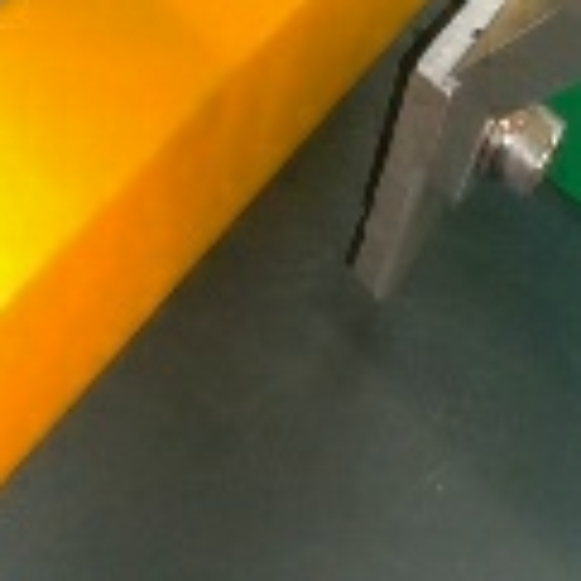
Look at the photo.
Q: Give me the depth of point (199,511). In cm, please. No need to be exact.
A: 13 cm
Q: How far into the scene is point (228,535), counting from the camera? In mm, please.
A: 130 mm
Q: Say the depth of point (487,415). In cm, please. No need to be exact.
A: 15 cm
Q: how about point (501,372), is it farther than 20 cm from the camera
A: No
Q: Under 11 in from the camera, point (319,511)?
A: Yes
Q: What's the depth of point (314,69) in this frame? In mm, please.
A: 152 mm
